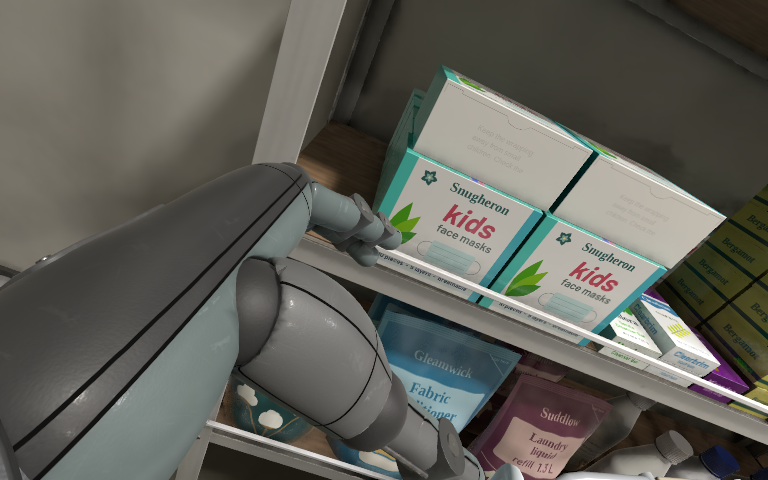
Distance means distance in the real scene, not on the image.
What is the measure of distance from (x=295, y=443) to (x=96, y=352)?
623 millimetres

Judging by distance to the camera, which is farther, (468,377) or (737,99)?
(737,99)

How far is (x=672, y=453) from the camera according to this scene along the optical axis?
0.574 metres

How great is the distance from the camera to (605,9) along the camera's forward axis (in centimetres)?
59.3

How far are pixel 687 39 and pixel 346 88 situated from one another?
1.924ft

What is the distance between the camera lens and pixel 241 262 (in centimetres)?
8.6

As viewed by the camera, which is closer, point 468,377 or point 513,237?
point 513,237

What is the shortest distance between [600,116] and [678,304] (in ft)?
1.179

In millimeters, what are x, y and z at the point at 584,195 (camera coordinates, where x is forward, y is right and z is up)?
(322, 180, 40)

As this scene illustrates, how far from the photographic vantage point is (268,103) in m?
0.286

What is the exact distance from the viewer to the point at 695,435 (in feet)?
3.433

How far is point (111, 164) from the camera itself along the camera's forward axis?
0.815 meters

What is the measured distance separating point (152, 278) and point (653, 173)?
46.8 centimetres

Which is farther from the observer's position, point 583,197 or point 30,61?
point 30,61

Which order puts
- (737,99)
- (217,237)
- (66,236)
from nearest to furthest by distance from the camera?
(217,237)
(737,99)
(66,236)

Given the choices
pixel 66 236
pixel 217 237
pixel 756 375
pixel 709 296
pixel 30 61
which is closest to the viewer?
pixel 217 237

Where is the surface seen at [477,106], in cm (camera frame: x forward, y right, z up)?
(29.1, 7.6, 10.8)

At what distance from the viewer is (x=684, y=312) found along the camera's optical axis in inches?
20.61

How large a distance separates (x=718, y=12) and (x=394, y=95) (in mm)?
489

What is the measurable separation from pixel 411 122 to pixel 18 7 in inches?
31.74

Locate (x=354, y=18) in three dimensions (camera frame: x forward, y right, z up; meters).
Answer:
(0.629, -0.052, 0.388)

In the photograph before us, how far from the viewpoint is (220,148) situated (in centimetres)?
77.3

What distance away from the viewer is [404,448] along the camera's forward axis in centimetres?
12.2
